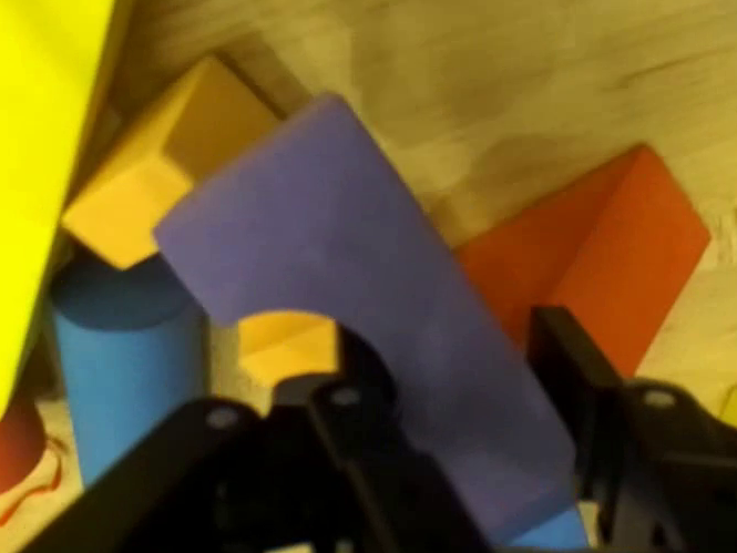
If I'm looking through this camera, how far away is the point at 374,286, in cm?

14.3cm.

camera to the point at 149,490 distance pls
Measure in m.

0.100m.

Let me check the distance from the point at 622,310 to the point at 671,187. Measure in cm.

4.1cm.

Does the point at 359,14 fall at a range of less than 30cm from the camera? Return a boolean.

True

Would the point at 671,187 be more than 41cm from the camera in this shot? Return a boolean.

False

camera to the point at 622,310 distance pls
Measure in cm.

18.3cm.

